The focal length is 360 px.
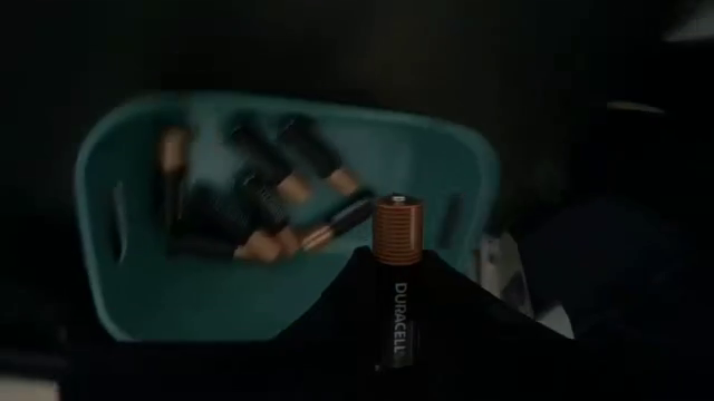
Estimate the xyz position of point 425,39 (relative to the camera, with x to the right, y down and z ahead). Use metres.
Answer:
(0.036, -0.089, 0.194)

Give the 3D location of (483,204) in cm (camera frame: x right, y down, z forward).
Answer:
(5.7, 0.0, 16.6)

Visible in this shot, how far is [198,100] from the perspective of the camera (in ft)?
0.473

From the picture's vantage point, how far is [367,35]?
183 millimetres

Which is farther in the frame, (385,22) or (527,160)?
(527,160)

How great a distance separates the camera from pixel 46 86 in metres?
0.149

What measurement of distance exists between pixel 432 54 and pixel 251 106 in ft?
0.349

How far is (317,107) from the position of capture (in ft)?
0.502

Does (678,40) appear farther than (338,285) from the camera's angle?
Yes

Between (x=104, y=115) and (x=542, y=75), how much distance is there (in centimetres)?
24.5

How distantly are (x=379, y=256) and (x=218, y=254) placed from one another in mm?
124

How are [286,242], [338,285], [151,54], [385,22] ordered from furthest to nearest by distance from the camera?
[286,242] → [385,22] → [151,54] → [338,285]

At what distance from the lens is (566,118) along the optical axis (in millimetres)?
253

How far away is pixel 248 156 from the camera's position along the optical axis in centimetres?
17.5

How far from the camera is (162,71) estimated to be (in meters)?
0.161

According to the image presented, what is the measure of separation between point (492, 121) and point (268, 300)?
175 mm

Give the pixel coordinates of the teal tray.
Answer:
[123,291]

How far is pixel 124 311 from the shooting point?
0.146m
